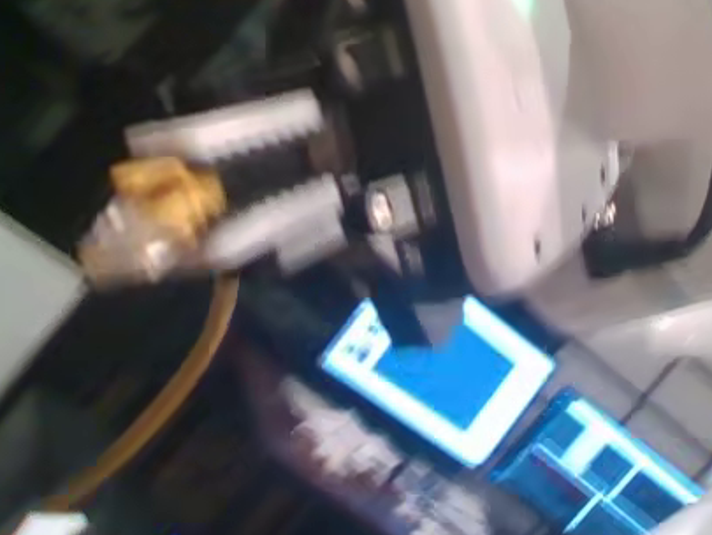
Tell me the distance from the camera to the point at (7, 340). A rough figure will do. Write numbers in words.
two hundred eight centimetres
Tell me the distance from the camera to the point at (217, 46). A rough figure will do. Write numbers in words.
two hundred fifty-seven centimetres
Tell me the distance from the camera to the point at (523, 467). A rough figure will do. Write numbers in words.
two hundred thirty-nine centimetres
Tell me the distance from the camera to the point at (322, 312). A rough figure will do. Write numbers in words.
two hundred thirty-seven centimetres
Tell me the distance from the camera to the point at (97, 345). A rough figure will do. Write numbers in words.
two hundred thirty-seven centimetres
